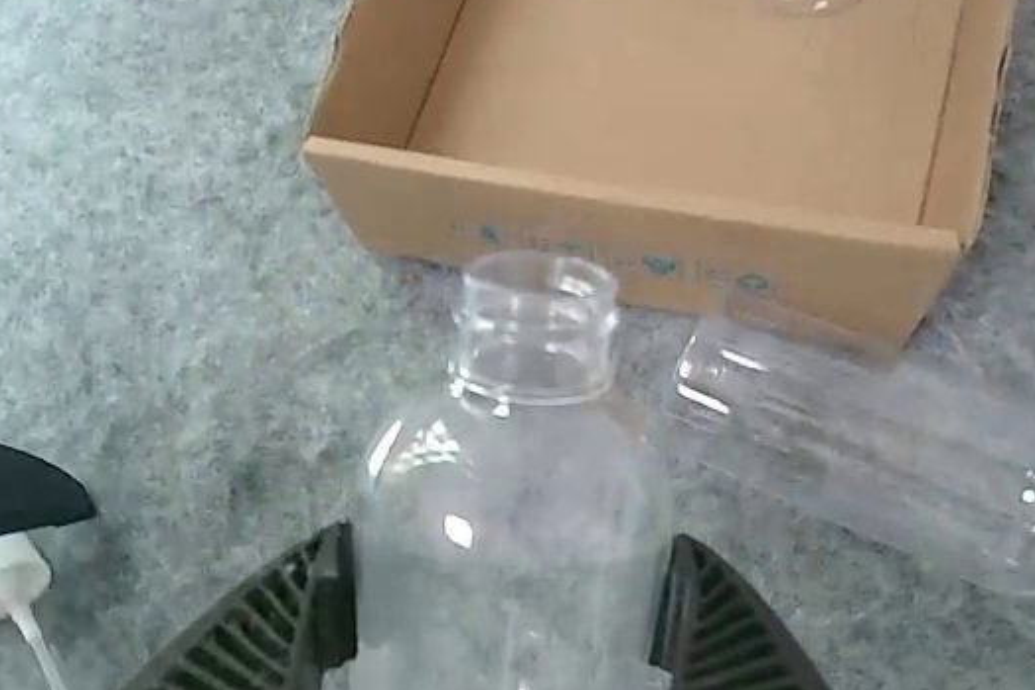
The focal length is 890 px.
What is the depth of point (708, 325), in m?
0.245
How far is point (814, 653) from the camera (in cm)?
21.3
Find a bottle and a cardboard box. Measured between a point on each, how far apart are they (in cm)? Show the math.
Bottle: pixel (514, 522), depth: about 11.9 cm
Cardboard box: pixel (680, 137), depth: about 26.6 cm
Gap across the image: about 11.3 cm
Depth gap = 26.6 - 11.9 = 14.7 cm
Distance = sqrt(gap across the image^2 + depth gap^2) = sqrt(11.3^2 + 14.7^2) = 18.5 cm
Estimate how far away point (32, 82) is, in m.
0.334
